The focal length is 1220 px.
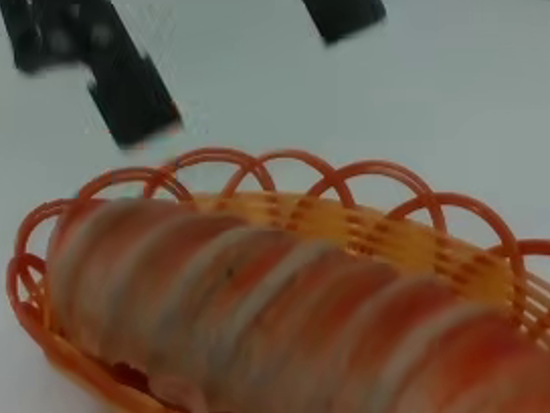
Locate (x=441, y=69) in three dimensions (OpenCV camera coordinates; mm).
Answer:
(78, -64, 574)

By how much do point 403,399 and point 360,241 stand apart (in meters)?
0.090

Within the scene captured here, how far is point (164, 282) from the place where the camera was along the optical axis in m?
0.300

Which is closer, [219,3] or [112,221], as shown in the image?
[112,221]

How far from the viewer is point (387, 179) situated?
0.473m

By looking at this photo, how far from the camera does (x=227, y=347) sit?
28.8 cm

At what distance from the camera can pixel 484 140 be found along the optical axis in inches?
19.81

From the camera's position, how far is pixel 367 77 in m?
0.571

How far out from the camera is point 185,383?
0.969ft

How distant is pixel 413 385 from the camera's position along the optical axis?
271 mm

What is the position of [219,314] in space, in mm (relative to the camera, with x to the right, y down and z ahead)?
(-13, 26, 292)

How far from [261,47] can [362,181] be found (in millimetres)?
164

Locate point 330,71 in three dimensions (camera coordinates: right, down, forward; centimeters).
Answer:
(2.6, -6.4, 57.8)

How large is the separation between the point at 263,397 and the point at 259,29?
37.8 cm

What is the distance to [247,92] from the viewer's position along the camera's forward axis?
22.06 inches

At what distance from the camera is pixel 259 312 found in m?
0.289

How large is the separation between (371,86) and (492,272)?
0.240 m

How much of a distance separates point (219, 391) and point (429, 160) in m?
0.220

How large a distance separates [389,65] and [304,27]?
7.0 centimetres
